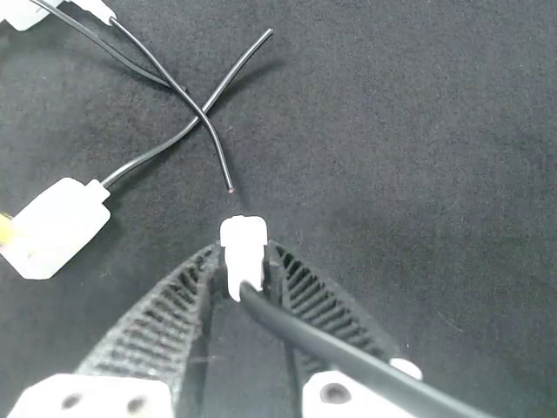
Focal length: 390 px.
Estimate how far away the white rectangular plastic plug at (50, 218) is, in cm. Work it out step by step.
Real size ≈ 3.2 cm
Endpoints: (33, 200), (79, 249)
Size in the image = √((79 - 33)² + (249 - 200)²) = 67 px
Distance from the camera = focal length · real size / size in the image = 390 · 3.2 / 67 = 18.6 cm
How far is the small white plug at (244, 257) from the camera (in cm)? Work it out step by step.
Real size ≈ 1.2 cm
Endpoints: (225, 259), (263, 257)
Size in the image = √((263 - 225)² + (259 - 257)²) = 38 px
Distance from the camera = focal length · real size / size in the image = 390 · 1.2 / 38 = 12.3 cm
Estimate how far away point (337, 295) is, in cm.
10.2
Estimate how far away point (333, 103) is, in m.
0.230
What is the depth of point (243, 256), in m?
0.124
